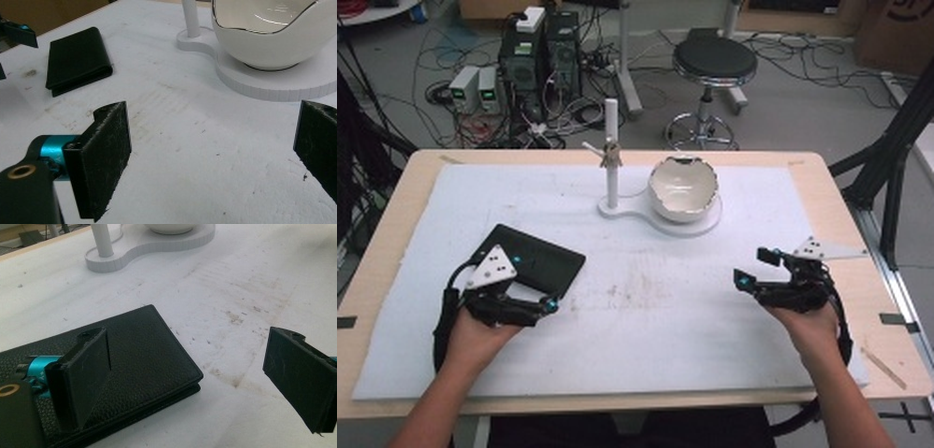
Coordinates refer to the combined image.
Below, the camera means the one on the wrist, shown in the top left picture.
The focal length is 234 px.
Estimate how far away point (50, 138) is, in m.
0.083
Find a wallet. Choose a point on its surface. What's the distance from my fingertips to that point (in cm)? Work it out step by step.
Where the fingertips would meet: at (212, 142), depth ~ 11.2 cm
Wallet: at (76, 56), depth ~ 37.6 cm
Forward = object depth - fingertip depth = 37.6 - 11.2 = 26.4 cm
Right of the fingertips ~ -19.9 cm
Down from the fingertips ~ -12.4 cm
Distance = sqrt(forward**2 + right**2 + down**2) = sqrt(26.4**2 + (-19.9)**2 + (-12.4)**2) = 35.3 cm
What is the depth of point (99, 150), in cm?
7.9
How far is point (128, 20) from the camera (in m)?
0.513
